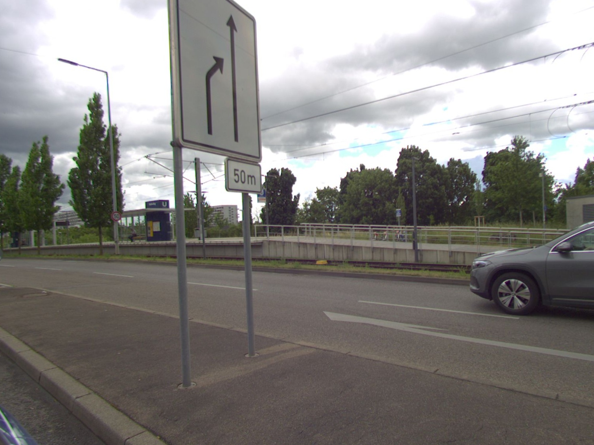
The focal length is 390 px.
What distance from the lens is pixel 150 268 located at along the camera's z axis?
1768 centimetres

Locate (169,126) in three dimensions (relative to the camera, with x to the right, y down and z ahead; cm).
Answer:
(-105, -77, 330)

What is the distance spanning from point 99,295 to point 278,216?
47.6m

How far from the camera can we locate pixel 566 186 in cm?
3452

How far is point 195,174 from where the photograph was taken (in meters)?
31.8

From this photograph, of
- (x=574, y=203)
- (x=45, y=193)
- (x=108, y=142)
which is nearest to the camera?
(x=108, y=142)

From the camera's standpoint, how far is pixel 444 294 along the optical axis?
28.5 feet

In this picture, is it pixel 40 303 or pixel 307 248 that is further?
pixel 307 248

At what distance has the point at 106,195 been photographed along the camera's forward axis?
2615 centimetres

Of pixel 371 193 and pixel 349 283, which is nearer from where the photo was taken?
pixel 349 283

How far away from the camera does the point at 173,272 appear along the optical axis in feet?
50.7

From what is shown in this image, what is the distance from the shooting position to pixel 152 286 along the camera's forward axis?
1142 centimetres

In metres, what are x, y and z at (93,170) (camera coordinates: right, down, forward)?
(-12.98, -3.24, 25.83)

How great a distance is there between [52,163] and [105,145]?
1133 centimetres

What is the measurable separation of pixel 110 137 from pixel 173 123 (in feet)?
78.6

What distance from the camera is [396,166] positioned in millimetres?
46971

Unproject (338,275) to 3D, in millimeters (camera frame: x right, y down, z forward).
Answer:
(1334, 1627, 12319)

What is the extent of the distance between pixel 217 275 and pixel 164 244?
1750cm

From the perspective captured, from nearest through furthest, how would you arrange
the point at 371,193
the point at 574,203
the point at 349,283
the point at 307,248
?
the point at 349,283
the point at 307,248
the point at 574,203
the point at 371,193

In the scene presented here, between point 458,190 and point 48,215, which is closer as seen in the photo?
point 48,215

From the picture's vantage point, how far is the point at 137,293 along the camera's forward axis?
10.4m

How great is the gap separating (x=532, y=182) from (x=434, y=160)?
1318cm

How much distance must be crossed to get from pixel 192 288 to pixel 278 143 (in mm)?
7557
